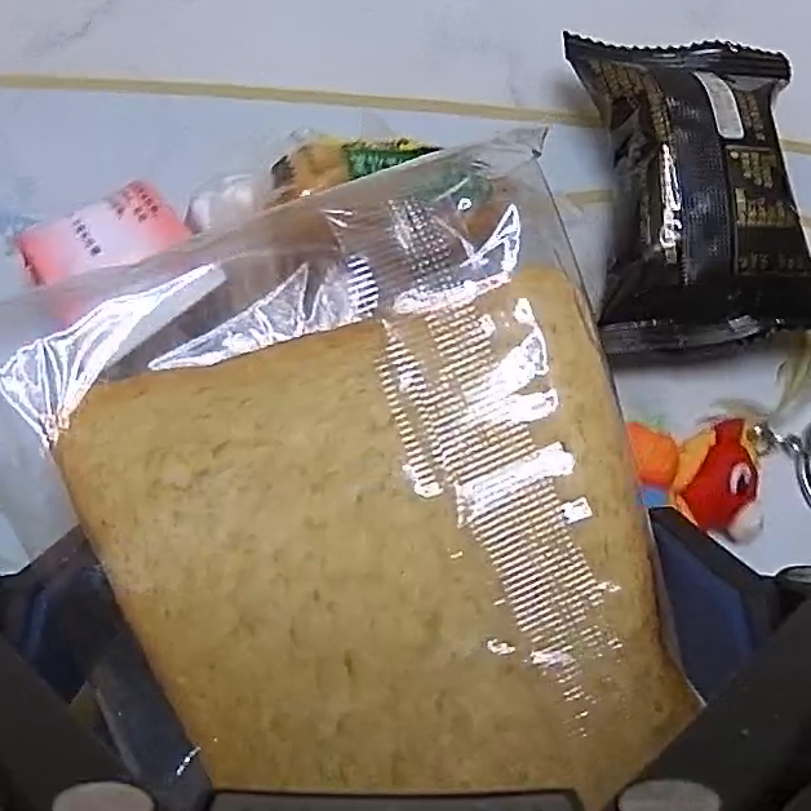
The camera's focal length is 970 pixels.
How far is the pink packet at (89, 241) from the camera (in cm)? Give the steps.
Physical span ≈ 3.1 cm
Endpoints: (26, 269), (172, 206)
Span in the image = √((172 − 26)² + (269 − 206)²) = 159 px
Distance from the camera = focal length × physical span ÷ span in the image = 970 × 3.1 ÷ 159 = 18.9 cm
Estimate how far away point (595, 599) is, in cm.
12.3
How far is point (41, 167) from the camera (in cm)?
21.3
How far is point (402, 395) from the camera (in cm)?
12.7
